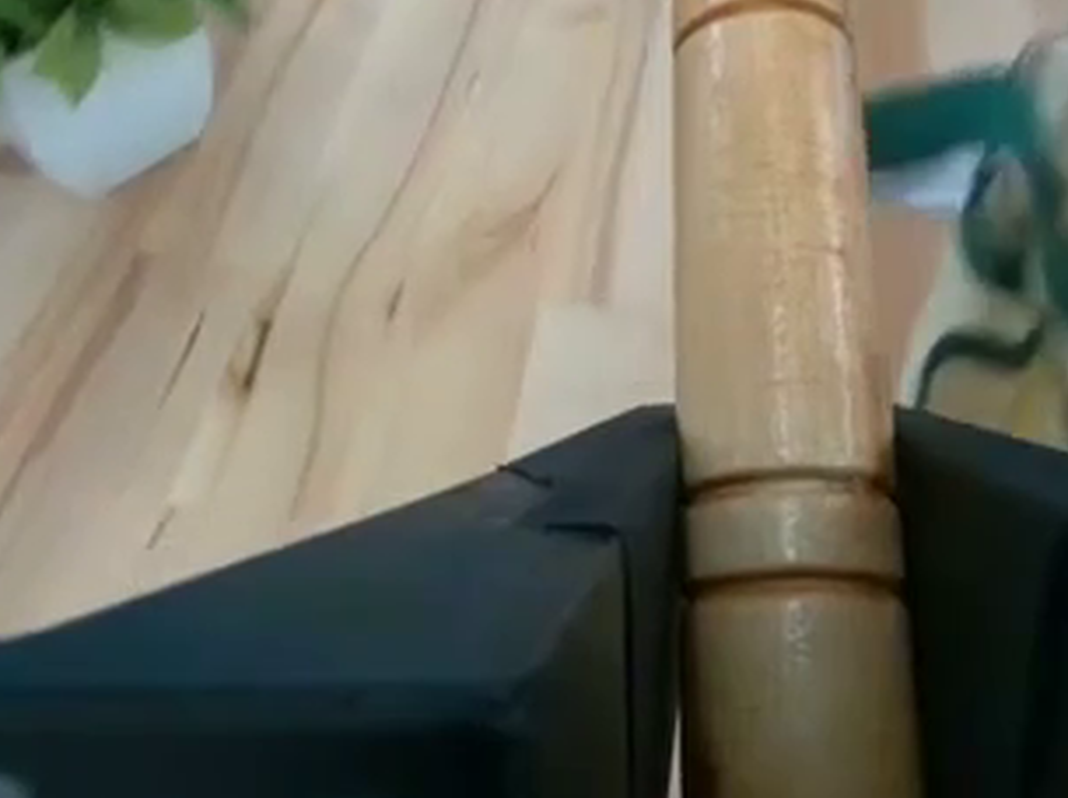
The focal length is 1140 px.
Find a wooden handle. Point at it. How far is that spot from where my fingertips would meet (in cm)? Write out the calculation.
Where the fingertips would meet: at (760, 465), depth: about 11.0 cm
Wooden handle: at (800, 652), depth: about 8.4 cm
Ahead = object depth - fingertip depth = 8.4 - 11.0 = -2.6 cm
Right of the fingertips: about 0.1 cm
Down from the fingertips: about 0.9 cm
Total distance = sqrt(ahead^2 + right^2 + down^2) = sqrt((-2.6)^2 + 0.1^2 + 0.9^2) = 2.8 cm
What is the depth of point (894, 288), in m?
0.371
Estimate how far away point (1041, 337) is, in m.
0.205
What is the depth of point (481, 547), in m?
0.066
